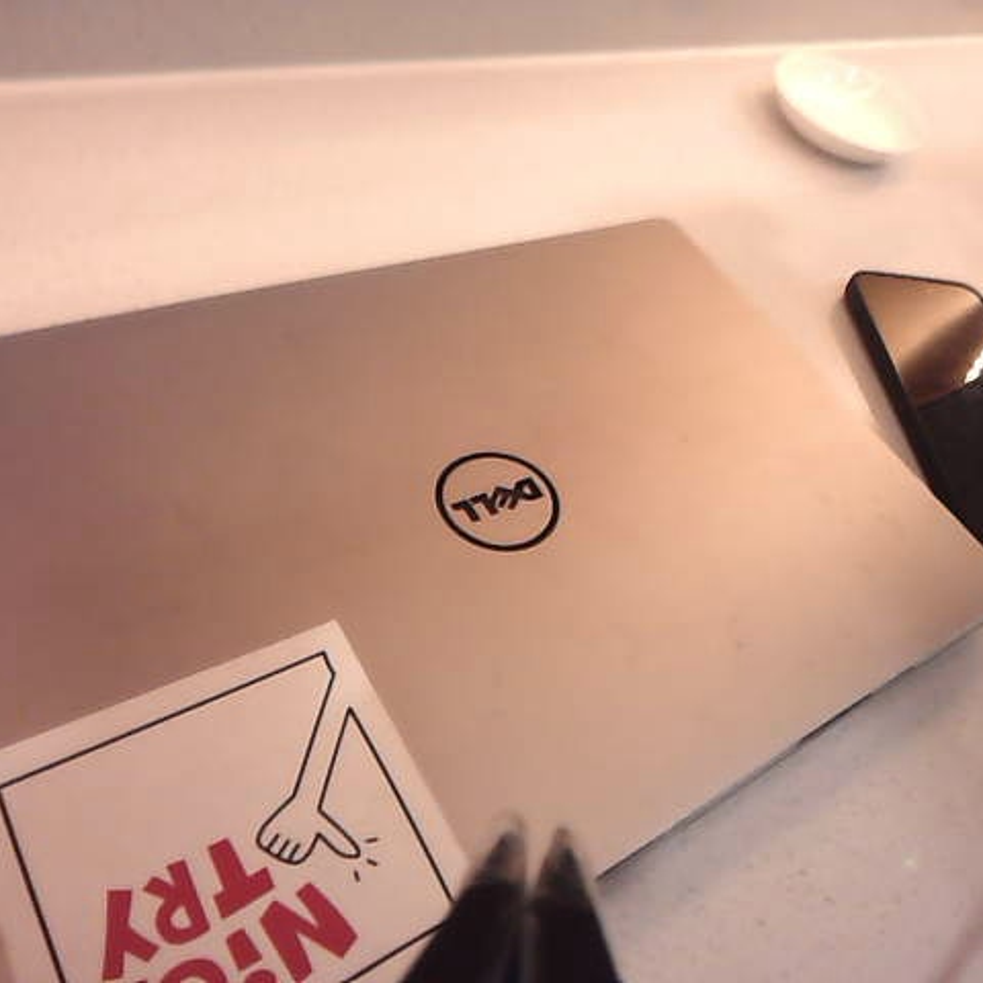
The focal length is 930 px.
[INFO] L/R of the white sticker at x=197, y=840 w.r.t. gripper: left
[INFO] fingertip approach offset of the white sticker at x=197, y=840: 8cm
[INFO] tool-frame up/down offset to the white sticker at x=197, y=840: 9cm down
